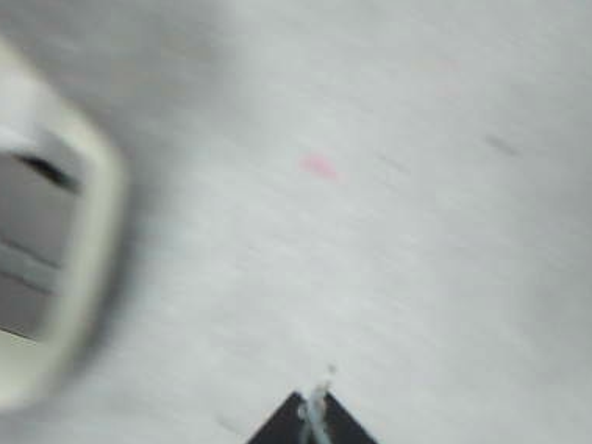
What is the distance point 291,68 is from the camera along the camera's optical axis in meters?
0.379

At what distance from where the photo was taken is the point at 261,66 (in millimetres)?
383

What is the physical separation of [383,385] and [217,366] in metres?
0.079

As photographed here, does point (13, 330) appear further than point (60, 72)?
No

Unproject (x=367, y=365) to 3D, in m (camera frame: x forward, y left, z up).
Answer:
(0.316, -0.033, -0.065)

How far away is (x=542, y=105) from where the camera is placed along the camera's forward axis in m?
0.340

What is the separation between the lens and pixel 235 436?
0.318m

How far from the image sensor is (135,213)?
1.210ft

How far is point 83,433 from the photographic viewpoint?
13.17 inches

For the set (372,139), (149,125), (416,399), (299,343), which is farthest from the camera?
(149,125)

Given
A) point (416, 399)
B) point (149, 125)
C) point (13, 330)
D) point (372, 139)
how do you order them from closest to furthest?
point (13, 330) → point (416, 399) → point (372, 139) → point (149, 125)

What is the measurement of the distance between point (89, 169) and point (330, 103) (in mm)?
124

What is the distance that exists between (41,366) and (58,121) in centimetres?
10.5

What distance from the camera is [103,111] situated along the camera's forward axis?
1.295 ft

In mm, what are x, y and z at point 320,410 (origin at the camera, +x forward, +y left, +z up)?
(119, -4, -32)

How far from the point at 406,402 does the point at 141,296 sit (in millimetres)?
141

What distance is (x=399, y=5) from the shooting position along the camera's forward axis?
1.237ft

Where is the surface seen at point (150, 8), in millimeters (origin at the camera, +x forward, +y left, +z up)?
(411, 82, 120)

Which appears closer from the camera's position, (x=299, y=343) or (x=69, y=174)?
(x=69, y=174)

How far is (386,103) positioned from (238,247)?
0.104m

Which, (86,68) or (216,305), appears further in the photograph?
(86,68)

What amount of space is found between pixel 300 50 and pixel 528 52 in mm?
116

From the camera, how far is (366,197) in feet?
1.129
